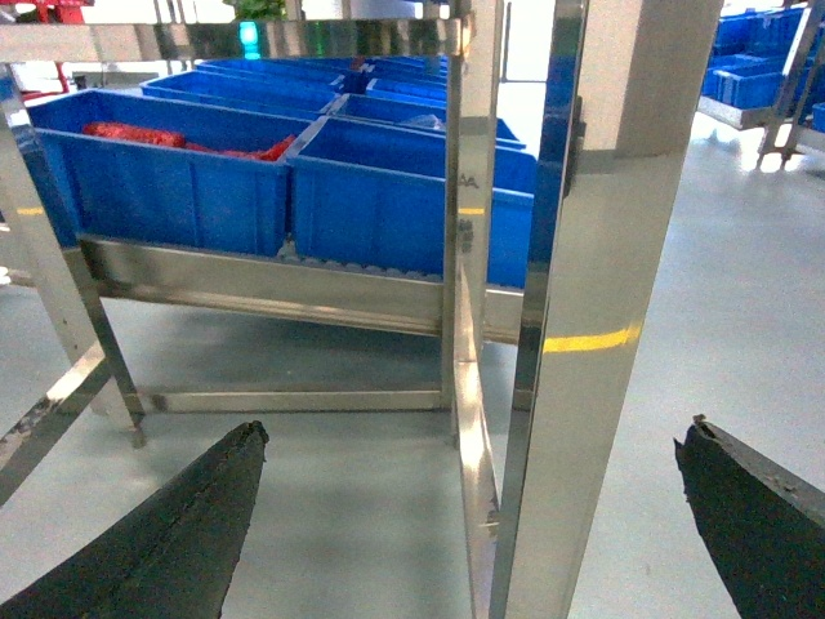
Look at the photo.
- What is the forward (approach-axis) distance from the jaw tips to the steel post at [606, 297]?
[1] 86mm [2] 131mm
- [1] 86mm
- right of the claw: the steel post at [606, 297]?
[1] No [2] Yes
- [2] Yes
